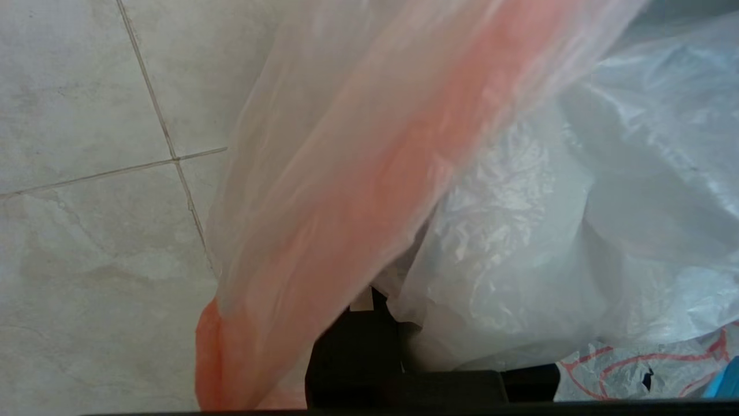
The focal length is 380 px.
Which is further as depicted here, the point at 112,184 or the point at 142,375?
the point at 142,375

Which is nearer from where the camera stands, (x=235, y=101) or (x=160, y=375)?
(x=235, y=101)

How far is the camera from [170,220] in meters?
0.33

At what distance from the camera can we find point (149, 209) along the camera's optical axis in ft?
1.04

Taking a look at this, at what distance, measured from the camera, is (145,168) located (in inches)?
12.03

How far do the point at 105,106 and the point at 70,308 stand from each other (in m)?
0.18

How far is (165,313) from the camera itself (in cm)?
35.6

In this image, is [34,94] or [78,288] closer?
[34,94]

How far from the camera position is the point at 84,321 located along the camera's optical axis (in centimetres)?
33.0

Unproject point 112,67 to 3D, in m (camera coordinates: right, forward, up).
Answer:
(-0.189, 0.274, 0.108)

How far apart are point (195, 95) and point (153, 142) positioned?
51 millimetres

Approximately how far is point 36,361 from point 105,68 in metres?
0.26

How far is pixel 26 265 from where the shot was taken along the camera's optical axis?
0.30 m

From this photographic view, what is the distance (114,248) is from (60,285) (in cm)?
5.2

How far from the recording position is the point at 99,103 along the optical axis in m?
0.28

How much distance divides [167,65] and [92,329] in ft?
0.80

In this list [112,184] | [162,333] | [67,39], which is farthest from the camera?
[162,333]

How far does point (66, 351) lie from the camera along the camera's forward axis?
33.2 centimetres

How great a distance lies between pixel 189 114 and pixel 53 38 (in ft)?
0.31

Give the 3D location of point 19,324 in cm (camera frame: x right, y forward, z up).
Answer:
(-29.1, 31.1, -9.2)

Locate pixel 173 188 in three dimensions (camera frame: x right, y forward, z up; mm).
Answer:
(-167, 319, 22)

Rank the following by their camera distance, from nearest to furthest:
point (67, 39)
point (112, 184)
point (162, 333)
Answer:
1. point (67, 39)
2. point (112, 184)
3. point (162, 333)

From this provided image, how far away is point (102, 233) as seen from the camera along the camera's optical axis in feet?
1.02
